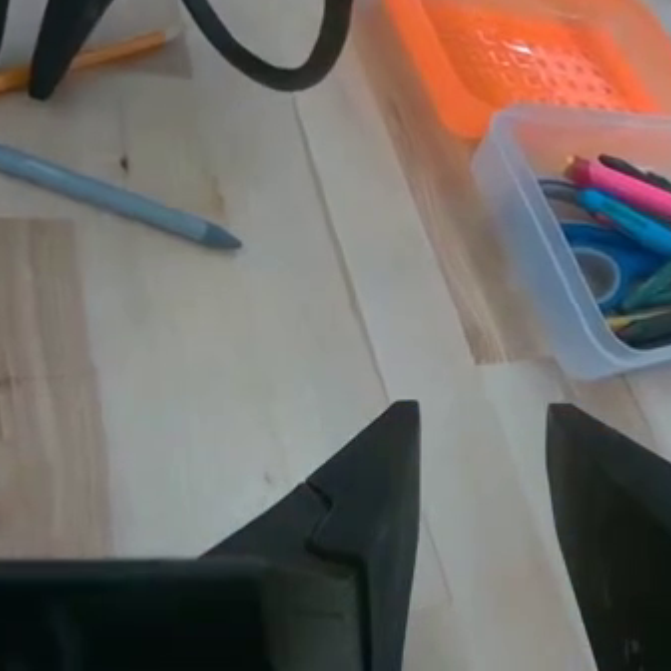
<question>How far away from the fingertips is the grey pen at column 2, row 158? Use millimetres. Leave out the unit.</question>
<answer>195</answer>
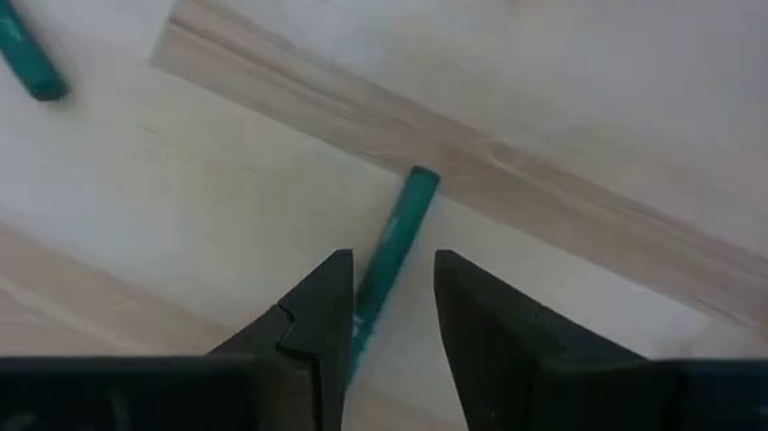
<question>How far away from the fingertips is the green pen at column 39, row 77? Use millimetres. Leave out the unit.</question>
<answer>100</answer>
